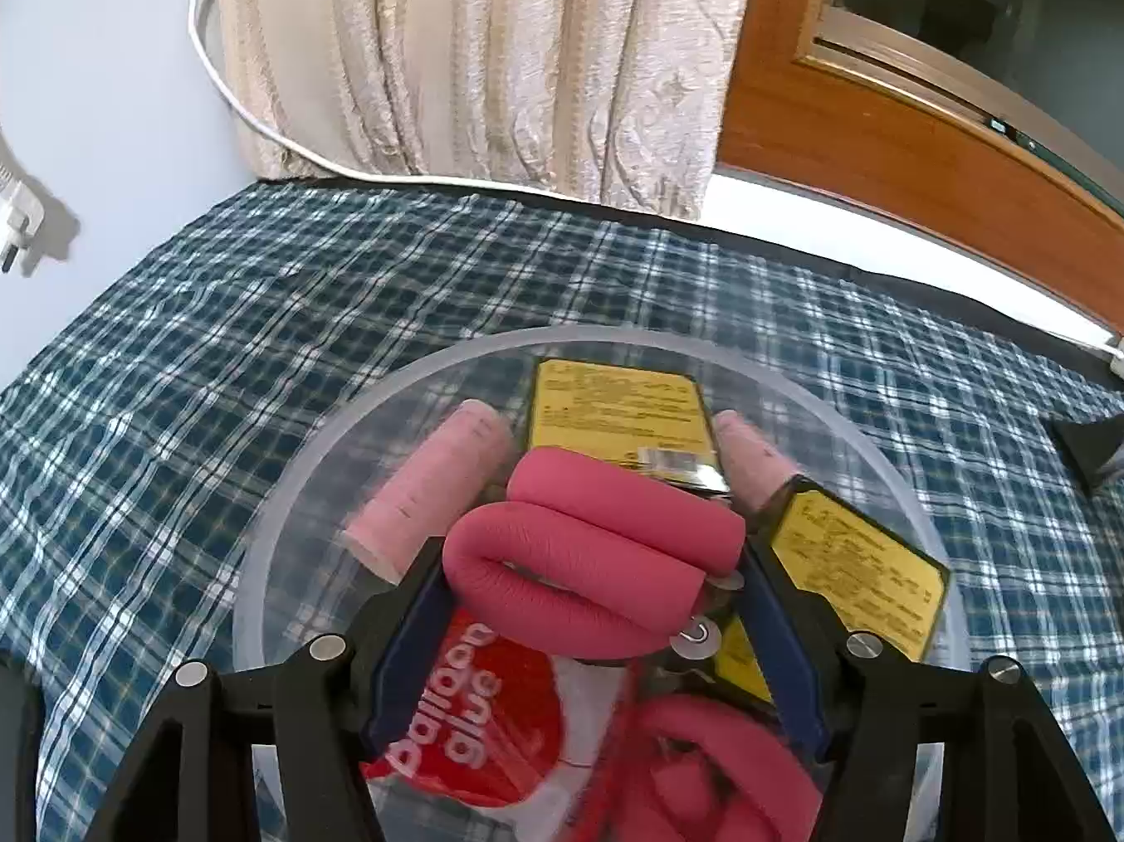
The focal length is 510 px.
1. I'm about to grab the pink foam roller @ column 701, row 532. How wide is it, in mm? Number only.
13
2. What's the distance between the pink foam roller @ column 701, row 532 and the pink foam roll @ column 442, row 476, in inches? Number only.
3.7
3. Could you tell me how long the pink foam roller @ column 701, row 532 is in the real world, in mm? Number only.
50
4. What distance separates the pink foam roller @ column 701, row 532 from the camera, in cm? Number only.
9.8
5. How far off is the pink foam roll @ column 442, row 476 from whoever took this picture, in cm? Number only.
16.0
